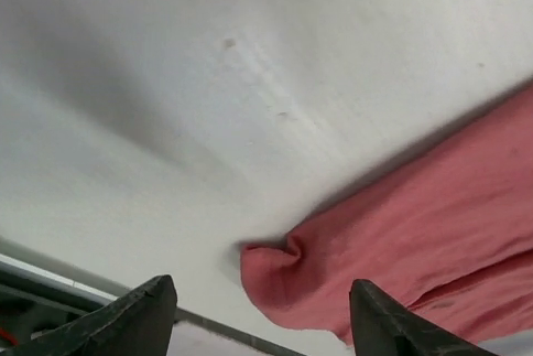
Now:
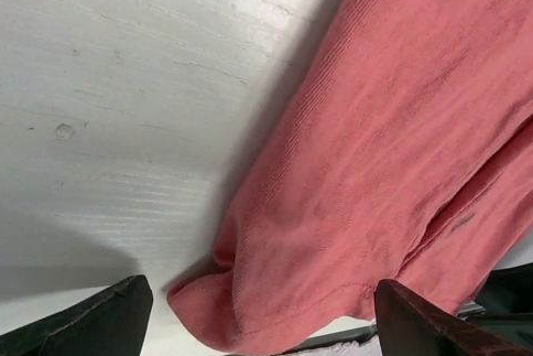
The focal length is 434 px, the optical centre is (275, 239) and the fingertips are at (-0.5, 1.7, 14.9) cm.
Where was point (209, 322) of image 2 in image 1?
[259, 283]
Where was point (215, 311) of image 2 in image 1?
[267, 277]
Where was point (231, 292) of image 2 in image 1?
[290, 271]
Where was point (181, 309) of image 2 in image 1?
[246, 263]
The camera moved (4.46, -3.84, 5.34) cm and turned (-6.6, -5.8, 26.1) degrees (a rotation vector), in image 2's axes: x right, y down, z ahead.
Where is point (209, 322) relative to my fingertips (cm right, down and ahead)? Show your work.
Match in image 1: (259, 283)
Lens distortion: small
With the camera's turn undone = (259, 283) rotated by (6.6, 5.8, -26.1) degrees = (311, 227)
Disparity in x = 311 - 209 = 102 px
Pixels from centre = 311 - 275 = 36 px
Depth = (focal length * move right - pixels from centre * move ahead) / disparity = (434 * 4.46 - 36 * 5.34) / 102 = (1935.64 - 192.24) / 102 = 1743.4 / 102 = 17.1 cm
Right of the camera = (x - centre x) * depth / focal length = (209 - 275) * 17.1 / 434 = -2.6 cm
Down from the camera = (y - centre y) * depth / focal length = (322 - 239) * 17.1 / 434 = 3.3 cm
Offset = (right, down, depth) - fingertips = (-2.6, 3.3, 17.1) - (-0.5, 1.7, 14.9) = (-2.1, 1.6, 2.2) cm
If I closed now, would that point be between the fingertips? no
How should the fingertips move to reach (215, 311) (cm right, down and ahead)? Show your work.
Match in image 1: (267, 277)
Lens distortion: small
With the camera's turn undone = (267, 277) rotated by (6.6, 5.8, -26.1) degrees = (316, 218)
Disparity in x = 316 - 215 = 101 px
Pixels from centre = 316 - 275 = 41 px
Depth = (focal length * move right - pixels from centre * move ahead) / disparity = (434 * 4.46 - 41 * 5.34) / 101 = (1935.64 - 218.94) / 101 = 1716.7 / 101 = 17.0 cm
Right of the camera = (x - centre x) * depth / focal length = (215 - 275) * 17.0 / 434 = -2.4 cm
Down from the camera = (y - centre y) * depth / focal length = (311 - 239) * 17.0 / 434 = 2.8 cm
Offset = (right, down, depth) - fingertips = (-2.4, 2.8, 17.0) - (-0.5, 1.7, 14.9) = (-1.9, 1.1, 2.1) cm
If I closed now, would that point be between the fingertips? no
